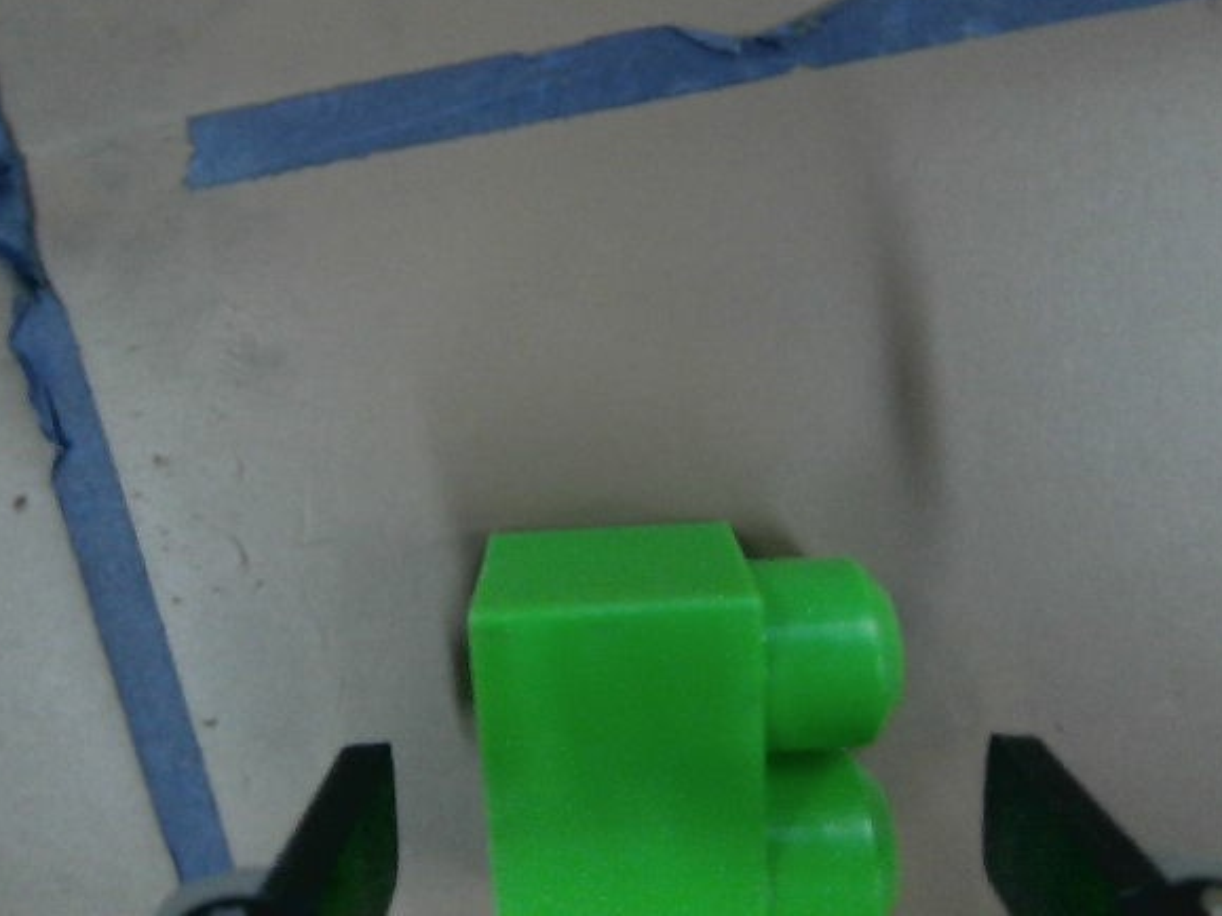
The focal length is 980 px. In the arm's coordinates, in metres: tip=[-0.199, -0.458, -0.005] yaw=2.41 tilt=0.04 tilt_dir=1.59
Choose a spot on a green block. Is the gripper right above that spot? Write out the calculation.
Green block: at (651, 729)
Spot straight below the gripper: (684, 762)
Error right in the image ≈ -0.007 m
Error up in the image ≈ 0.020 m
Image right, in the arm's axes = (cos(yaw), sin(yaw)) = (cos(2.41), sin(2.41)) = (-0.744, 0.668)
Image up, in the arm's axes = (-sin(yaw), cos(yaw)) = (-0.668, -0.744)
Move = error right × image right + error up × image up = -0.007 × (-0.744, 0.668) + 0.020 × (-0.668, -0.744) = (-0.008, -0.020) m
Goal = tip + move = (-0.199, -0.458) + (-0.008, -0.020) = (-0.207, -0.478) m
Length of the move = √((-0.008)² + (-0.020)²) = 0.022 m
Lined up (within 0.02 m)? 0.022 ≥ 0.02, so no
